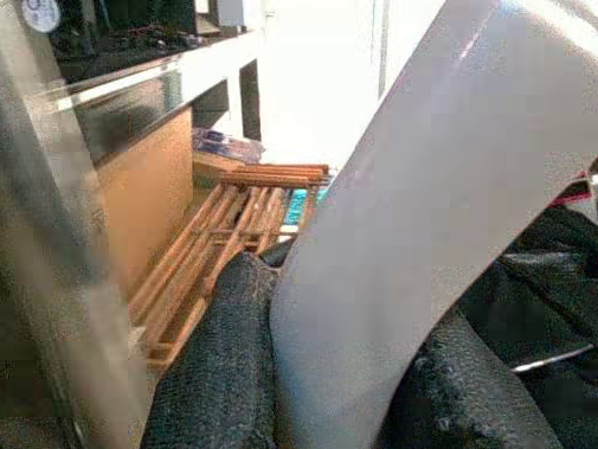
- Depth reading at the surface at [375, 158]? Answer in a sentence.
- The camera is separated from the surface at [375, 158] by 64 mm.
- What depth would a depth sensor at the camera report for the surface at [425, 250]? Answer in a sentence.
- Looking through the camera, the surface at [425, 250] is about 62 mm away.
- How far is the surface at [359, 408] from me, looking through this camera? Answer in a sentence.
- The camera sees the surface at [359, 408] at a depth of 67 mm.
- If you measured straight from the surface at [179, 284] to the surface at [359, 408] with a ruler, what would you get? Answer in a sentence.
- A string stretched from the surface at [179, 284] to the surface at [359, 408] would measure 553 mm.
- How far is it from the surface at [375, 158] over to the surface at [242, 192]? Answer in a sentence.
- The straight-line distance between the surface at [375, 158] and the surface at [242, 192] is 824 mm.
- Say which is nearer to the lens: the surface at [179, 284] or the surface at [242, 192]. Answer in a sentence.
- Comparing the surface at [179, 284] with the surface at [242, 192], the nearer to the camera is the surface at [179, 284].
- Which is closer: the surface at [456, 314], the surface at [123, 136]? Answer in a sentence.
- Of the surface at [456, 314] and the surface at [123, 136], the shallower in depth is the surface at [456, 314].
